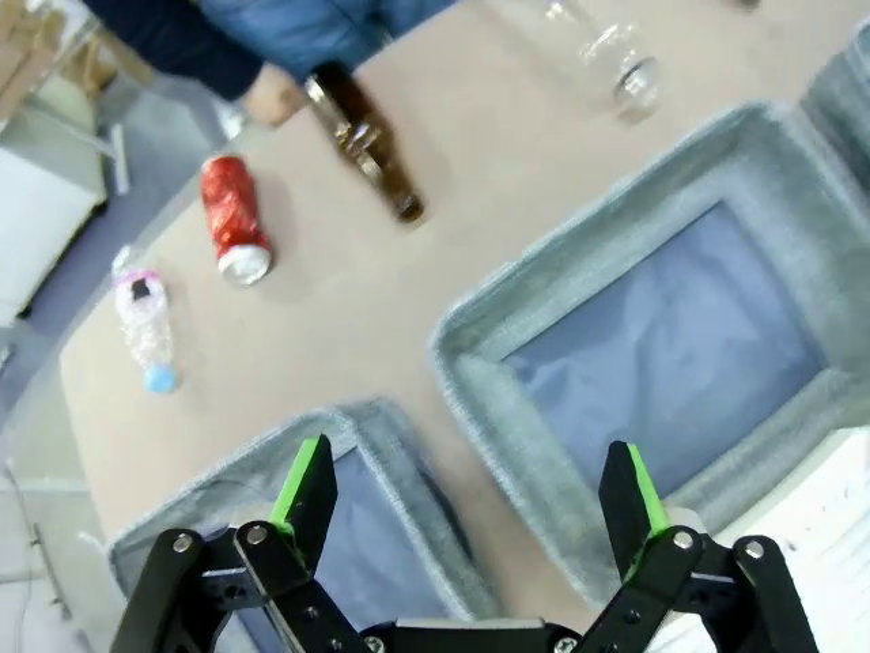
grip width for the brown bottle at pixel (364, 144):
51 mm
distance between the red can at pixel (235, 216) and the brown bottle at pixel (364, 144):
142 mm
